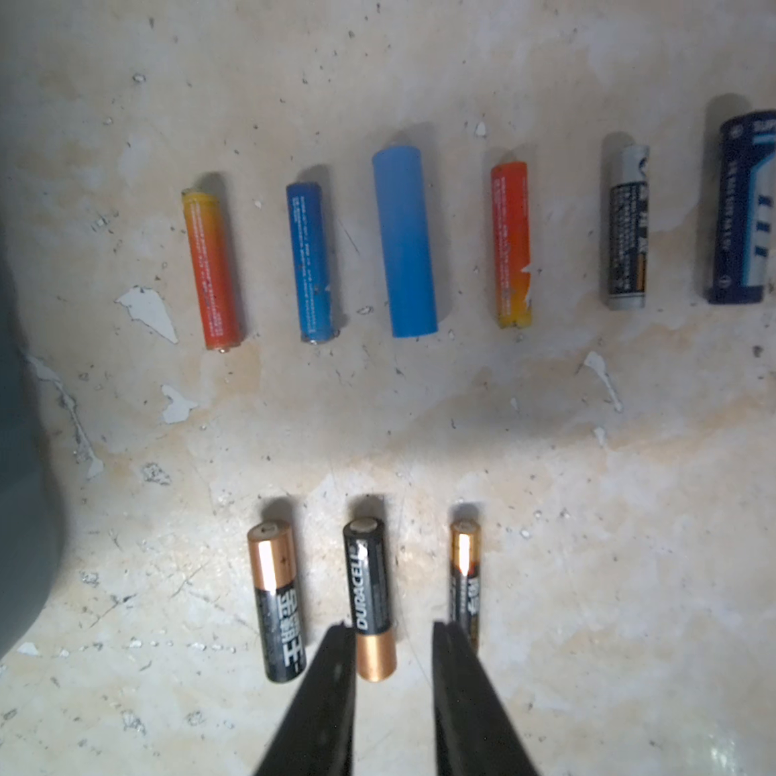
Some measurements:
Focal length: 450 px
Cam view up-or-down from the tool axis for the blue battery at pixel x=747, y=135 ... up
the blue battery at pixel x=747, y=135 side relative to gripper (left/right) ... right
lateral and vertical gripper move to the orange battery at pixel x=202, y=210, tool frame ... 49 mm left / 75 mm up
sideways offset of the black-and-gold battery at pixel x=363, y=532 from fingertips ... 4 mm left
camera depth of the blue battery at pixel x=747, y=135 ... 121 mm
